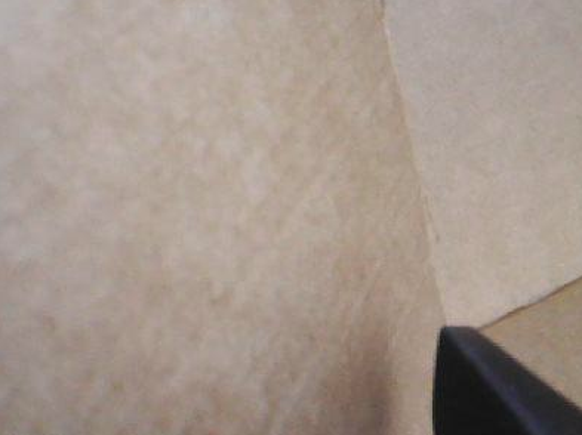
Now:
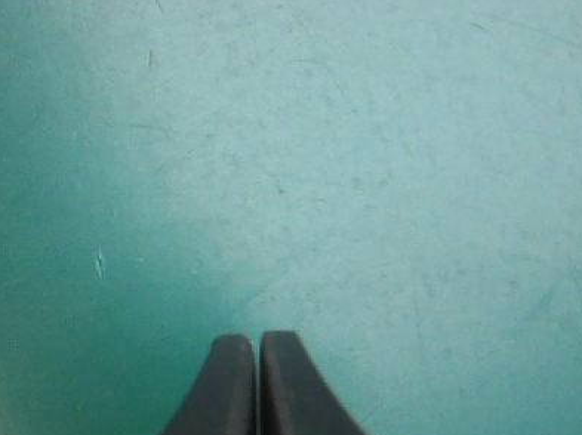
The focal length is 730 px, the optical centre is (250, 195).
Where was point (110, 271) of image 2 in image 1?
out of view
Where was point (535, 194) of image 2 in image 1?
out of view
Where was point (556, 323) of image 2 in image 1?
out of view
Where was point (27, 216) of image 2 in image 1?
out of view
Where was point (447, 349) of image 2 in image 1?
out of view
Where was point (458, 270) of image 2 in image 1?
out of view
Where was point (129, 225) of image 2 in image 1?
out of view
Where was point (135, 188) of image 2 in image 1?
out of view
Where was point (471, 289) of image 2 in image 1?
out of view
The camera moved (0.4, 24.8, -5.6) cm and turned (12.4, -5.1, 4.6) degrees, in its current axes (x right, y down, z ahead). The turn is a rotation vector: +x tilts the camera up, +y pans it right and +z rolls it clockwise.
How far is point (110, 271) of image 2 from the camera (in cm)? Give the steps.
In image 1: out of view, so can't triangulate
Depth by eye ≈ 23.0 cm
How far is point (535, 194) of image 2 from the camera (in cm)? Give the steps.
In image 1: out of view, so can't triangulate
Depth by eye ≈ 24.0 cm
